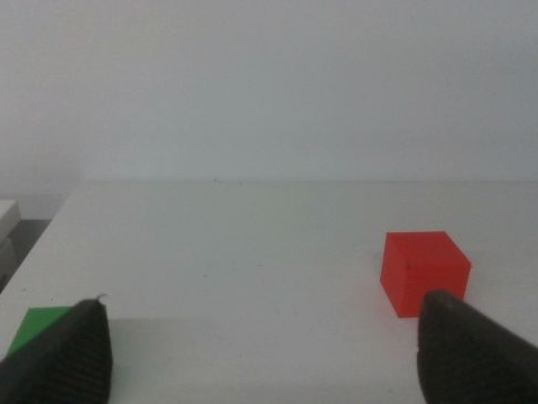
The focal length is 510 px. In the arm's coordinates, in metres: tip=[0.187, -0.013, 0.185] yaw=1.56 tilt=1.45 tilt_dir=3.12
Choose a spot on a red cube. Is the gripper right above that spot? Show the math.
Red cube: at (424, 273)
Where the gripper would land: below the image
Error right in the image ≈ 0.142 m
Error up in the image ≈ 0.238 m
Image right, in the arm's axes = (cos(yaw), sin(yaw)) = (cos(1.56), sin(1.56)) = (0.011, 1.000)
Image up, in the arm's axes = (-sin(yaw), cos(yaw)) = (-1.000, 0.011)
Move = error right × image right + error up × image up = 0.142 × (0.011, 1.000) + 0.238 × (-1.000, 0.011) = (-0.236, 0.145) m
Goal = tip + move = (0.187, -0.013) + (-0.236, 0.145) = (-0.049, 0.132) m
Length of the move = √((-0.236)² + 0.145²) = 0.277 m
Lined up (within 0.02 m)? 0.277 ≥ 0.02, so no
